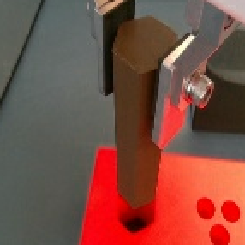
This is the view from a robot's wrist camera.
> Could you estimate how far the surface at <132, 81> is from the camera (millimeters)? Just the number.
129
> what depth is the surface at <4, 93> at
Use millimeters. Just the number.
372
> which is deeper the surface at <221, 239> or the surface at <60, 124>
surface at <60, 124>
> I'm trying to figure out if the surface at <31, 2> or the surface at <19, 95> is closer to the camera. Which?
surface at <19, 95>
